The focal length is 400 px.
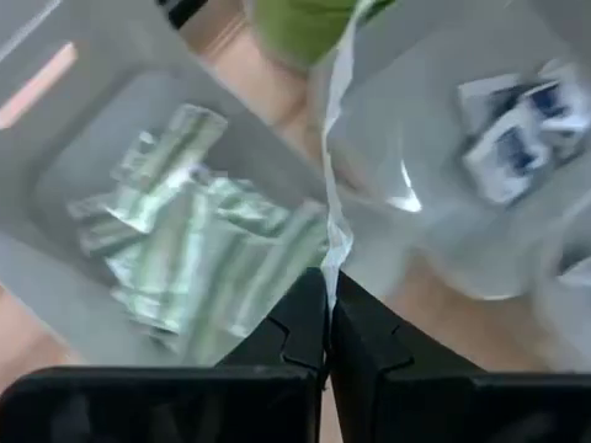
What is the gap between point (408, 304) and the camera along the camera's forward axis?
258 mm

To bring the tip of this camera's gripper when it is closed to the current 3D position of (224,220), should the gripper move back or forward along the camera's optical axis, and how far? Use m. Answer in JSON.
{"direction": "forward", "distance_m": 0.102}

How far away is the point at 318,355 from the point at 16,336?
25.5 centimetres

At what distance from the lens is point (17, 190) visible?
221 mm

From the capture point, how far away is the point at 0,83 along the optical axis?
0.587 feet

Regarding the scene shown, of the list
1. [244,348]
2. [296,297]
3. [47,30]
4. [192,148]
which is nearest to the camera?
[244,348]

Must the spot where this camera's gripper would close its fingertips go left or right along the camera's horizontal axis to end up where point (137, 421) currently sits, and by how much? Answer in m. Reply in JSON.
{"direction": "left", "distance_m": 0.023}

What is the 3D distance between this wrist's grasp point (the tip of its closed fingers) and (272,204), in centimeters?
11.9

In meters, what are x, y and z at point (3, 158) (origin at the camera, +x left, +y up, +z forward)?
(0.154, 0.033, 0.206)

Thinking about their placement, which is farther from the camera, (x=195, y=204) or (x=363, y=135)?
(x=363, y=135)

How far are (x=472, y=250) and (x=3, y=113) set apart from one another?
0.889ft

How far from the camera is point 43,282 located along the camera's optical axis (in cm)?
18.7

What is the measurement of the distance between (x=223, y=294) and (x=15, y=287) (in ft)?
0.307

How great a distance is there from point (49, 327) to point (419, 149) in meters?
0.226

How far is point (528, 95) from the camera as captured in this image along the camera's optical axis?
247 mm

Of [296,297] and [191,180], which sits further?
[191,180]

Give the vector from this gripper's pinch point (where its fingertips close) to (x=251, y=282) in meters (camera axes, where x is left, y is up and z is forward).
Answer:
(0.032, -0.013, 0.106)

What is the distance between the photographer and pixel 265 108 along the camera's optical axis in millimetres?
259

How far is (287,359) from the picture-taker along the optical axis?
6.1 centimetres

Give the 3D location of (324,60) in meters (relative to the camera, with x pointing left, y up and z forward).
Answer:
(-0.017, 0.092, 0.229)

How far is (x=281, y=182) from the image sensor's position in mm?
245

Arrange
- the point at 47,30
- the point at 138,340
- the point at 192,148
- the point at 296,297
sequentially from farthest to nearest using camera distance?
the point at 192,148 > the point at 138,340 > the point at 47,30 > the point at 296,297

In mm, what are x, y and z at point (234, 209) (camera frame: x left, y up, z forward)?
(33, 6, 214)

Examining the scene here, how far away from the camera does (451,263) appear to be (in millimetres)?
252

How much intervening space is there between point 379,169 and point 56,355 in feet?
0.766

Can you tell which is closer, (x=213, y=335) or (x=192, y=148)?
(x=213, y=335)
